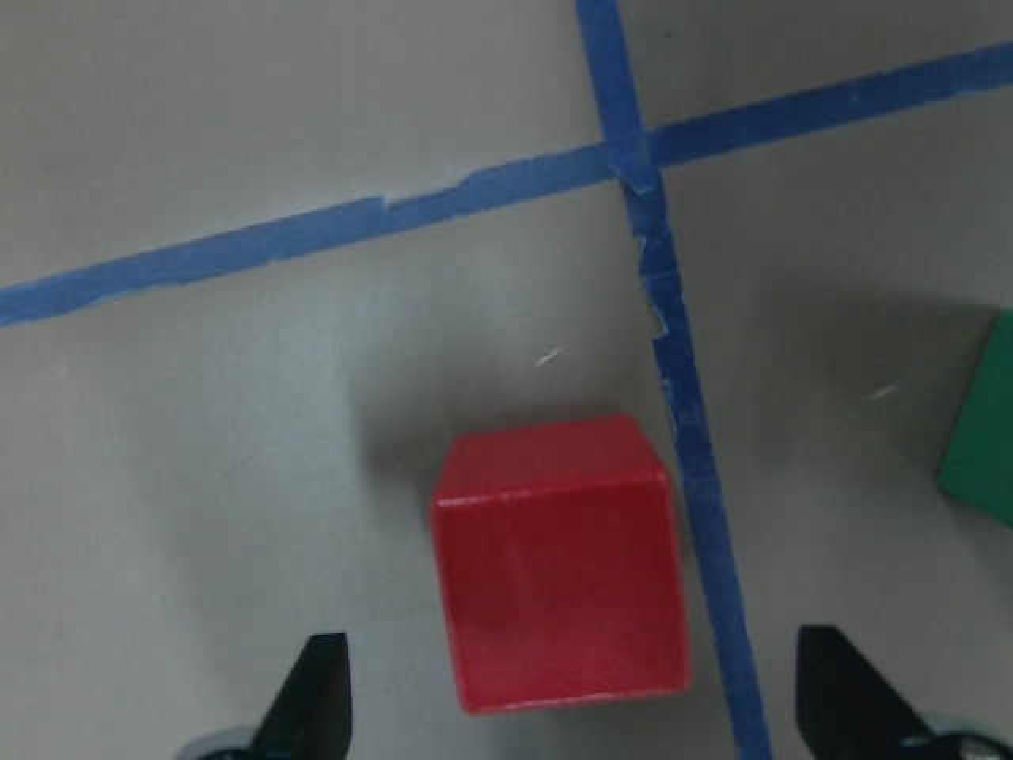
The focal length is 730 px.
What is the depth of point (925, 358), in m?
0.189
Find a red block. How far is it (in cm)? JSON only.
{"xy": [554, 521], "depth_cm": 14.4}
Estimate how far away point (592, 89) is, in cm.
17.8
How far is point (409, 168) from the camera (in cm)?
18.2
